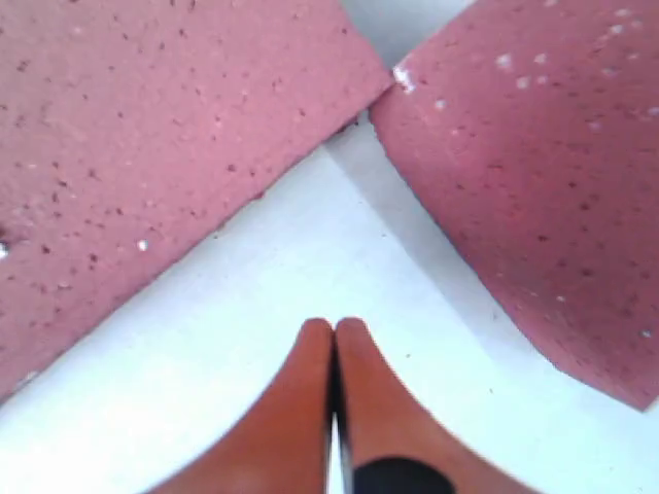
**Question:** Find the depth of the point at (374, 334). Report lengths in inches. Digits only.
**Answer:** 7.0

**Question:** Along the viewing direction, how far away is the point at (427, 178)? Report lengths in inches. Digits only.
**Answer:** 6.0

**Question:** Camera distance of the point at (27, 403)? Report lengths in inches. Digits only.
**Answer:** 6.3

